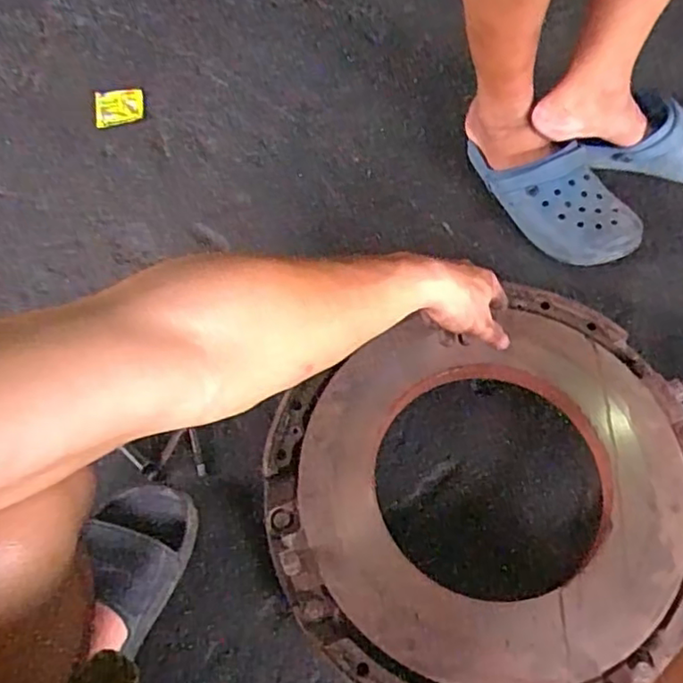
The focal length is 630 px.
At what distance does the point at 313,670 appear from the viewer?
621mm

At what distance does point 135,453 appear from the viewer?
709mm

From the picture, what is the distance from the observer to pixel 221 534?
2.250ft

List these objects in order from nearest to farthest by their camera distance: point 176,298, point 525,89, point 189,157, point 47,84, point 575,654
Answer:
point 176,298 < point 575,654 < point 525,89 < point 189,157 < point 47,84

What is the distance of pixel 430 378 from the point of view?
0.712m

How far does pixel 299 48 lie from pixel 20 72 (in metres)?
0.500

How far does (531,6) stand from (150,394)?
1.907 feet

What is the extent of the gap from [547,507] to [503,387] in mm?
137

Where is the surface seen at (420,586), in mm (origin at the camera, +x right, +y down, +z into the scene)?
(77, 236, 608)

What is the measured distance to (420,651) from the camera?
57.9cm

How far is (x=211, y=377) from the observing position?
1.029ft

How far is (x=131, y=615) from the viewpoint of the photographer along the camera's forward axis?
59.3 cm

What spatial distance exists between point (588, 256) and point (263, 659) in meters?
0.592

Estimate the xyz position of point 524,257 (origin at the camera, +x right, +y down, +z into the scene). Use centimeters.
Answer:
(23.9, -10.9, 82.0)

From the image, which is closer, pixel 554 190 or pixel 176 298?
pixel 176 298

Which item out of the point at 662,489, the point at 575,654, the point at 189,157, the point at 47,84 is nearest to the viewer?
the point at 575,654

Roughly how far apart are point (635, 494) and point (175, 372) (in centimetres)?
52.4

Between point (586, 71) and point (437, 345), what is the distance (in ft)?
1.186

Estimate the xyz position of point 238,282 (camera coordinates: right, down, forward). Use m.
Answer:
(-0.053, -0.031, 0.333)

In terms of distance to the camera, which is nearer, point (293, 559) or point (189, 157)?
point (293, 559)

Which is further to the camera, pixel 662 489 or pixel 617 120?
pixel 617 120

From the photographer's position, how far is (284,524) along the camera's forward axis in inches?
25.44

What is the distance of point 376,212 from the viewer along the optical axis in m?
0.927
